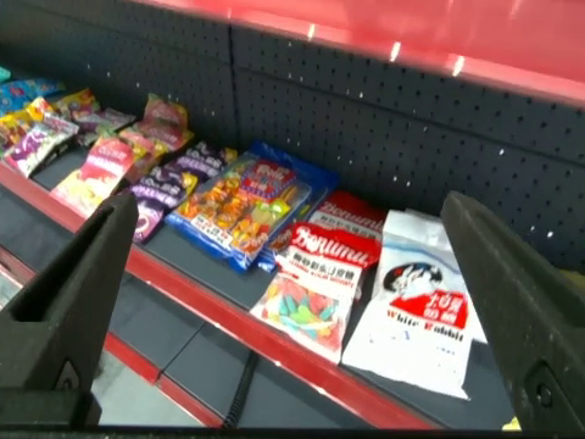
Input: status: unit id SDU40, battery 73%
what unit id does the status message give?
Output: SDU40
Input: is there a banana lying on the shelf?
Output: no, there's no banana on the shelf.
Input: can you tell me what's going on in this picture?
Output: a gripper with two dark fingers is facing a store-style shelf with red edges and a row of colourful sweet bags on it.
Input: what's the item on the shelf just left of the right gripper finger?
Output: a white rabbit candy bag
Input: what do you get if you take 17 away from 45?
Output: 45 minus 17 is 28.
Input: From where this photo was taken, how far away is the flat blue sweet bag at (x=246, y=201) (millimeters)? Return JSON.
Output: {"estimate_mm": 637}
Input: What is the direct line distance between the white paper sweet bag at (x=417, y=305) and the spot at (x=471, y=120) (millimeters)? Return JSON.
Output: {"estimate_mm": 247}
